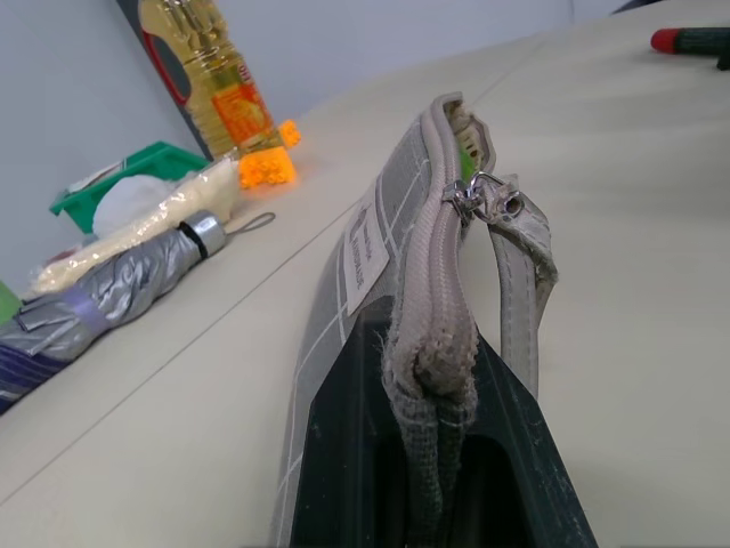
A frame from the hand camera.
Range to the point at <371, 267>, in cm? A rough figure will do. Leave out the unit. 13
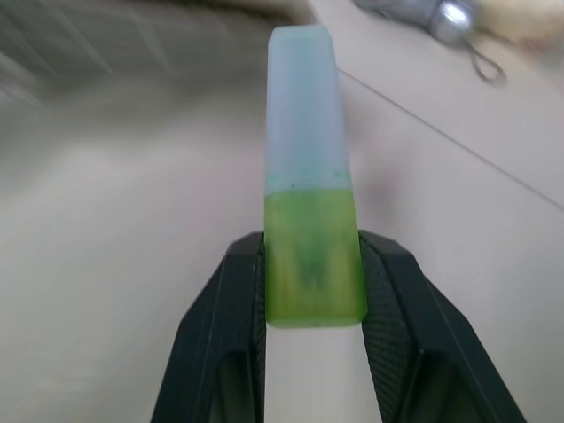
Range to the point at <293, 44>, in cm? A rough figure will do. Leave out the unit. 12
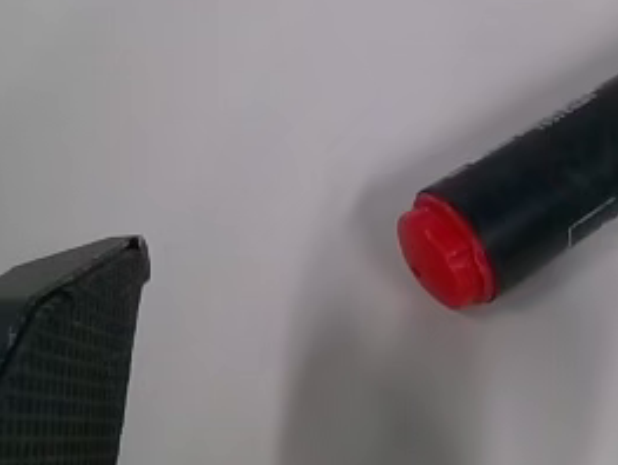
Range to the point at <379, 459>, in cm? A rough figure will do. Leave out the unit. 13
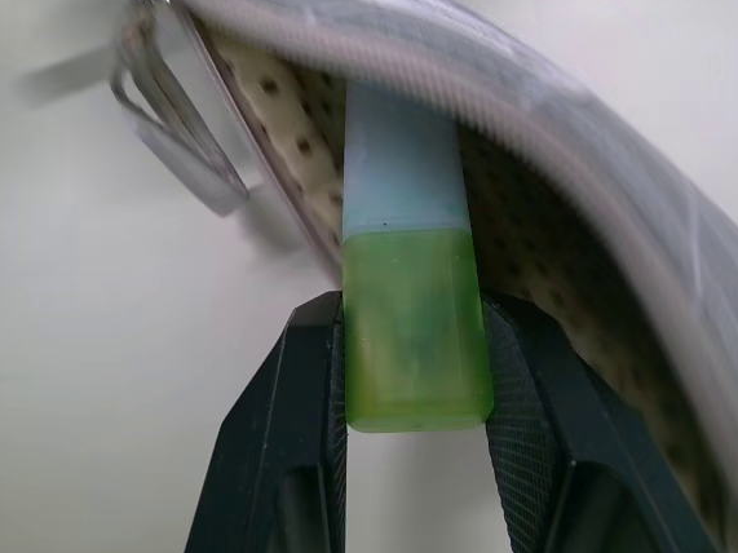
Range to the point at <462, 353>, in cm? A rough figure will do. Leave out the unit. 8
